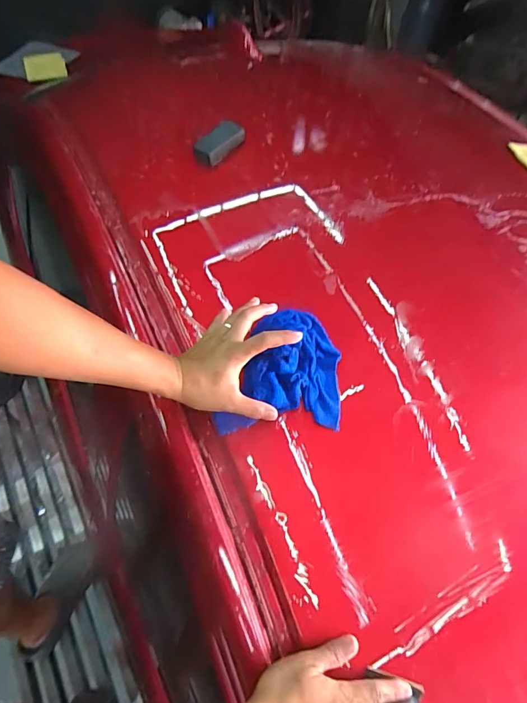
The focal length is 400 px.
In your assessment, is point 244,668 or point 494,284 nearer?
point 244,668

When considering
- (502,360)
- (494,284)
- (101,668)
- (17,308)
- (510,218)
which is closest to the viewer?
(17,308)

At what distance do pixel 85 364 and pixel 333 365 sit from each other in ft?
1.057

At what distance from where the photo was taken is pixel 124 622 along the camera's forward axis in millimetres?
1040

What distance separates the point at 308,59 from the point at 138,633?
1679mm

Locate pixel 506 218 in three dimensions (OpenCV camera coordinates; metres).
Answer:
(0.478, -0.254, 0.782)

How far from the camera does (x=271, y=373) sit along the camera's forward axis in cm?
53.3

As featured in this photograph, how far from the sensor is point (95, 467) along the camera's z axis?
131.5 cm

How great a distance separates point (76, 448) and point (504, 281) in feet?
4.247

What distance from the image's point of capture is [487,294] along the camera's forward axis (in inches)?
27.17

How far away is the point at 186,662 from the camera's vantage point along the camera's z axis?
96.9 centimetres

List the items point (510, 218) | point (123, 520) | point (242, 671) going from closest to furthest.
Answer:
point (242, 671) → point (510, 218) → point (123, 520)

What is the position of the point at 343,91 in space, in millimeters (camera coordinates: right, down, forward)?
(248, -775, 1258)

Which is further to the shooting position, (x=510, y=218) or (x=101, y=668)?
(x=101, y=668)

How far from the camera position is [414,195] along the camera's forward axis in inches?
30.77

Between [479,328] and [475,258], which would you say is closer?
[479,328]

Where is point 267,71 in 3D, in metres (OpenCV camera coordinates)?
(0.020, -0.787, 1.199)

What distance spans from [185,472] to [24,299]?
28.0 cm

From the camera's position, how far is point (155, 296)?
0.675 metres

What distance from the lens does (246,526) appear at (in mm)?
505

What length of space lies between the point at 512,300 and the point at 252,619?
0.645 meters

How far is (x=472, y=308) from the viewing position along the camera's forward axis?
66.7cm

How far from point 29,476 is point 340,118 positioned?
4.930ft
